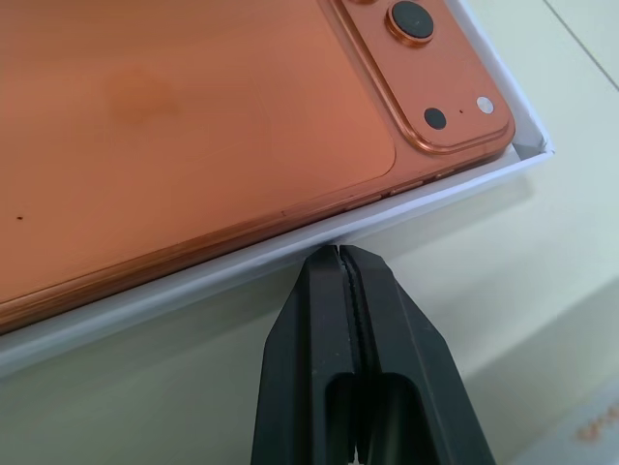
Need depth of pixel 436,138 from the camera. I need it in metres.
0.102 metres
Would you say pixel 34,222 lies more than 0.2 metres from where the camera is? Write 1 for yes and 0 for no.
0
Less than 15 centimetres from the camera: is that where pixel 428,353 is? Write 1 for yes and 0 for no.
1
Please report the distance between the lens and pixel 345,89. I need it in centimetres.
10.5 centimetres
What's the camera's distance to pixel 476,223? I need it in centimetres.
12.3 centimetres
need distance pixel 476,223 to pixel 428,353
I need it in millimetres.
75 millimetres
